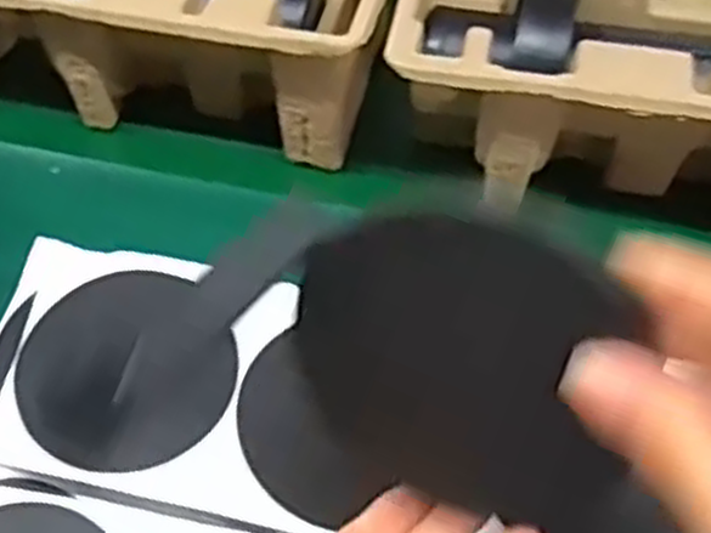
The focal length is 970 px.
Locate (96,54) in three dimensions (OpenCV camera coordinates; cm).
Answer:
(-14.0, -11.4, 50.7)

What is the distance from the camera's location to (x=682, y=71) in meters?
0.446

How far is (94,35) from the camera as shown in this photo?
1.626 ft

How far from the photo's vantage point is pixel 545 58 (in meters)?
0.474

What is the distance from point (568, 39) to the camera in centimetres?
47.2

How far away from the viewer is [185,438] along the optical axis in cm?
39.4

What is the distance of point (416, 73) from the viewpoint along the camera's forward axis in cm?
45.0

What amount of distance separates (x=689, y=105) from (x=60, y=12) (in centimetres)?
29.9

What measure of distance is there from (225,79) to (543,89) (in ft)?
0.625

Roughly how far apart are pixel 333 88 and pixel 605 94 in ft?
0.429

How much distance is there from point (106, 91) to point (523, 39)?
9.07 inches

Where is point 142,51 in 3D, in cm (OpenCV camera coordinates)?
(-12.1, -12.1, 53.4)

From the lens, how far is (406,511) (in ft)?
1.033

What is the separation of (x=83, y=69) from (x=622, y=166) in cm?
29.7

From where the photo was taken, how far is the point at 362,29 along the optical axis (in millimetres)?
461

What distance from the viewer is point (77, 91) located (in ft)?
1.764

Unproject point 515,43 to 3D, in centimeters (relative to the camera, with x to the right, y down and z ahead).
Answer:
(7.4, -10.7, 47.2)
